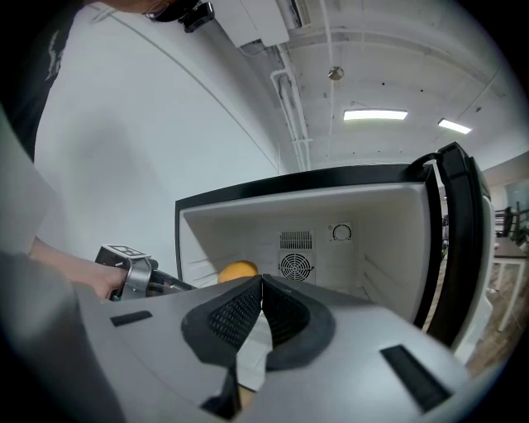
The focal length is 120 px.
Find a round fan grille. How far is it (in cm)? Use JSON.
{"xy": [295, 267], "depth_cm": 30.3}
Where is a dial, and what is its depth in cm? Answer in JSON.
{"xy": [340, 233], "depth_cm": 27.0}
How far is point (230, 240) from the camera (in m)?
0.332
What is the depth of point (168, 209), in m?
0.435
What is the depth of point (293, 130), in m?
1.815
